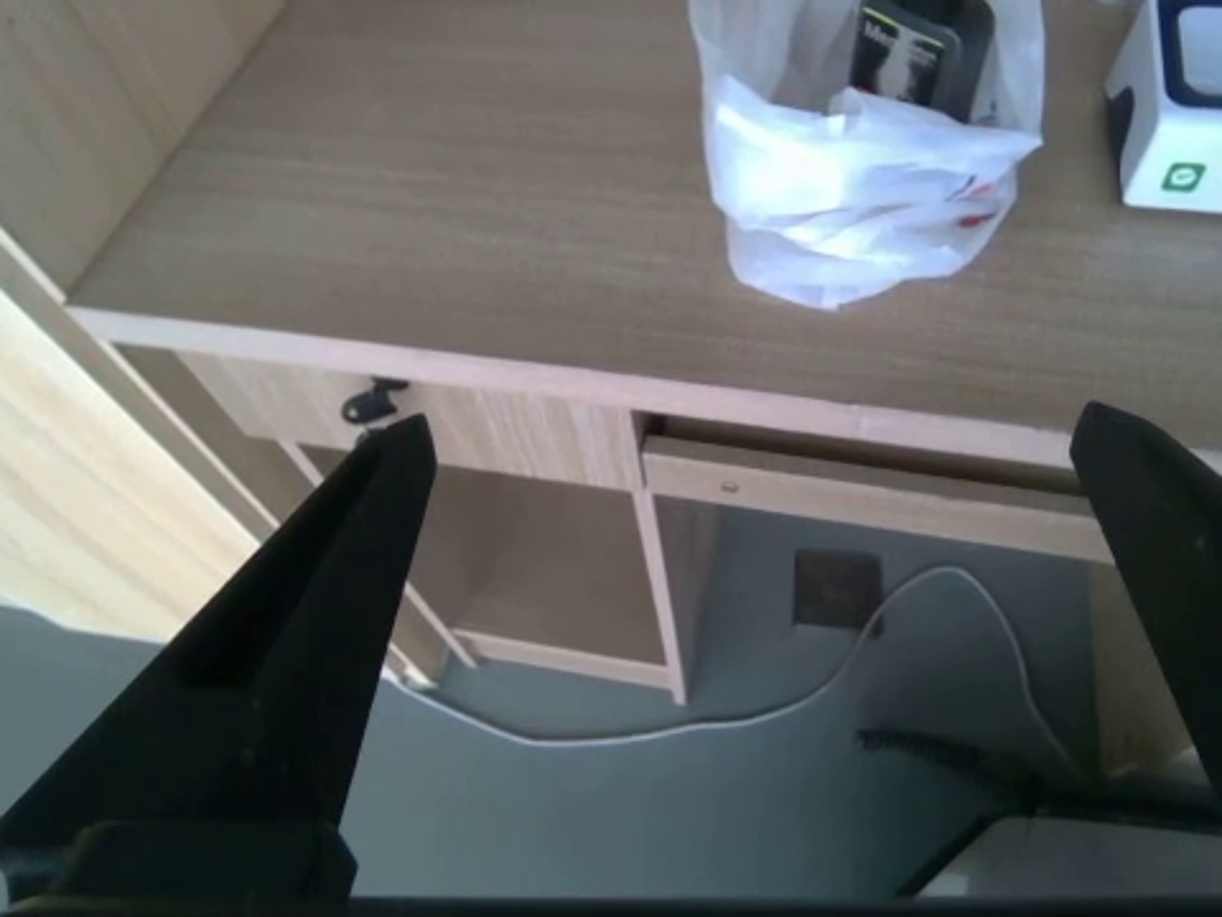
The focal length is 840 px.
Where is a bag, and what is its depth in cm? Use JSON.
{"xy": [861, 187], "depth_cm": 36.1}
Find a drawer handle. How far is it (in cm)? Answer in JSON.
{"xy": [375, 398], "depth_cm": 43.8}
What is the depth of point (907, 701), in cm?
93.1
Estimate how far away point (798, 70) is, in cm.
41.6
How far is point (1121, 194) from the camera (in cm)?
43.1
